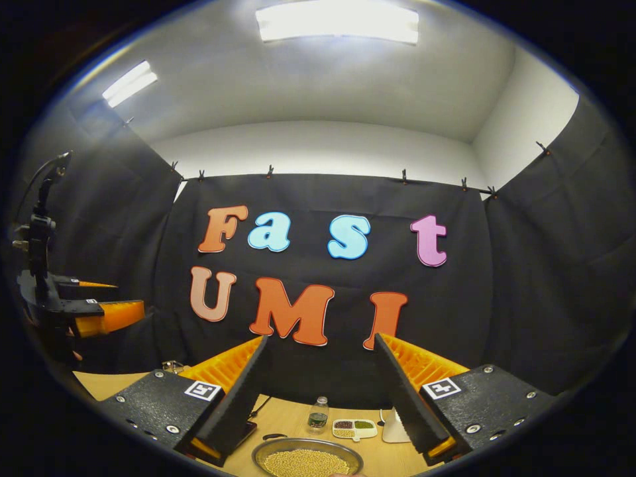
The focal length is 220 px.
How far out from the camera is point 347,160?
6.366ft

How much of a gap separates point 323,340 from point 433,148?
2367 mm

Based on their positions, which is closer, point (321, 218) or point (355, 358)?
point (355, 358)

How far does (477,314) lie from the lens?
65.5cm

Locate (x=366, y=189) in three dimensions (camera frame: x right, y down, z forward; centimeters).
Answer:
(22.4, -26.0, 93.8)

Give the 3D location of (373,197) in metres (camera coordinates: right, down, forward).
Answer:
(0.247, -0.208, 0.912)

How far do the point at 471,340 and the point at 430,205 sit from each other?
0.71m

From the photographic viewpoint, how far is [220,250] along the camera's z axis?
928mm

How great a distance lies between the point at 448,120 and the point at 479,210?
1764mm

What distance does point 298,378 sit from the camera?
69.7cm

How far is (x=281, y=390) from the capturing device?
682 mm

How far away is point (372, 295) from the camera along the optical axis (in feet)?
2.48

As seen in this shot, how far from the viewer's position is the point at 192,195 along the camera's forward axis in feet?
3.41

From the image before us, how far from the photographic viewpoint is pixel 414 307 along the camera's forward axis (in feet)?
2.36

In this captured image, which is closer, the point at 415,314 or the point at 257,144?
the point at 415,314

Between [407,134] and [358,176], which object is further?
[407,134]

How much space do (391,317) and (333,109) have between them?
2.43m
